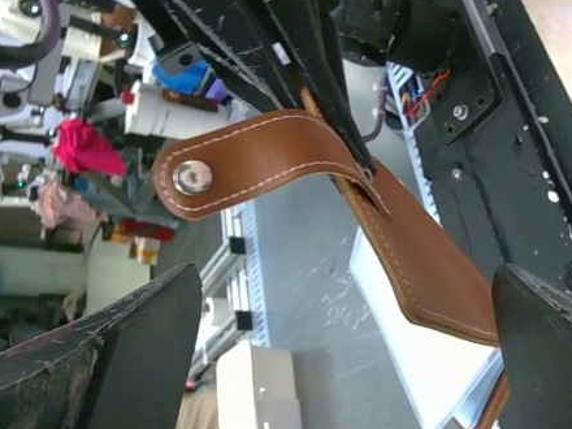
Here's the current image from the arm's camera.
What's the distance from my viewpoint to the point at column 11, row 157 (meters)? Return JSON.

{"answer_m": 3.387}

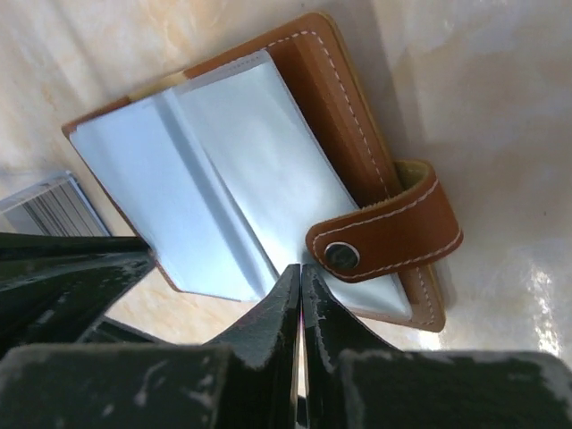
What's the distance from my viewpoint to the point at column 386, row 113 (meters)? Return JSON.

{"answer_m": 0.099}

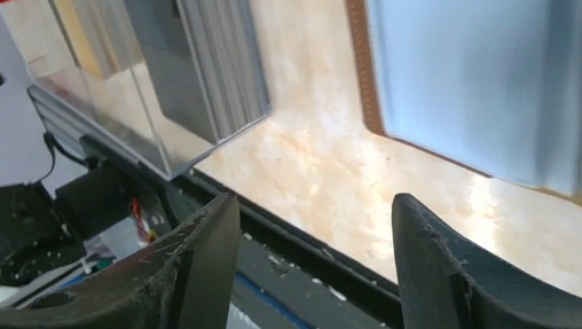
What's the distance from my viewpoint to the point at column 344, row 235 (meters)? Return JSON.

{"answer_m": 0.268}

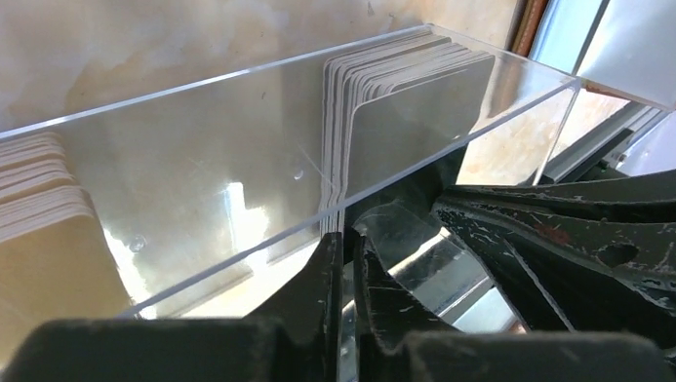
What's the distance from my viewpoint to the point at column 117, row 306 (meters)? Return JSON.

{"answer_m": 0.096}

